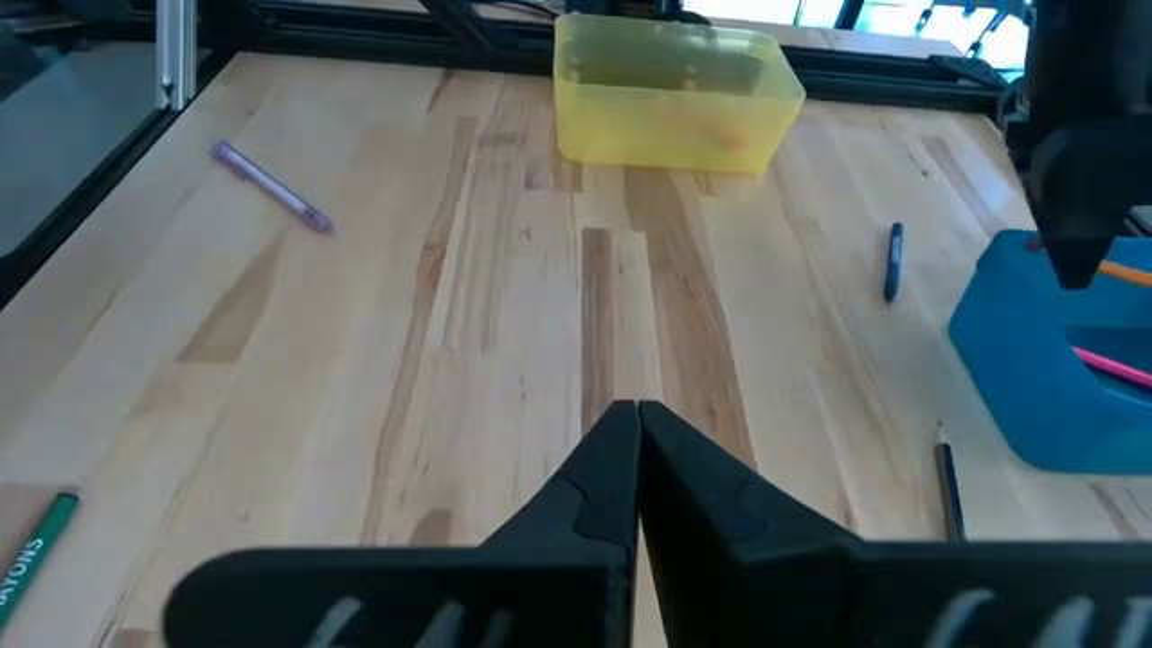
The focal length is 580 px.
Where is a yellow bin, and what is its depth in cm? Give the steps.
Pixel: (677, 92)
Endpoints: (555, 86), (801, 103)
Size in pixels = √((801 - 555)² + (103 - 86)²) = 247 px
Actual size ≈ 17.8 cm
Depth = focal length × actual size / size in pixels = 580 × 17.8 / 247 = 41.8 cm
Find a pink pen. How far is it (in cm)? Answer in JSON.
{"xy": [245, 170], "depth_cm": 40.3}
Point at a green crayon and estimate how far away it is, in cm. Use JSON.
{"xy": [38, 546], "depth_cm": 22.9}
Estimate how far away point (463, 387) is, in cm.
30.5
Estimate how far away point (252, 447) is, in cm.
27.2
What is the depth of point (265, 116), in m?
0.46
